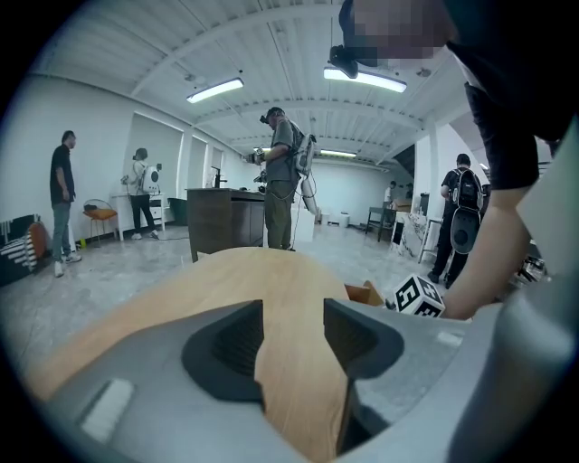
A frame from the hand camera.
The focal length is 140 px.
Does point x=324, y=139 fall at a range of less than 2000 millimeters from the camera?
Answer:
no
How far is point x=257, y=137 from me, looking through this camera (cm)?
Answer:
394.8 centimeters.
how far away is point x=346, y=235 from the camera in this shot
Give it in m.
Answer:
I'd estimate 3.453 meters.
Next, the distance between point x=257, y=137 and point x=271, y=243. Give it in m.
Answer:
Just about 4.376 meters.
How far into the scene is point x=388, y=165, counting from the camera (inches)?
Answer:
Roughly 163.8 inches.
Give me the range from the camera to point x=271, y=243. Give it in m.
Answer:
The depth is 1.359 meters.
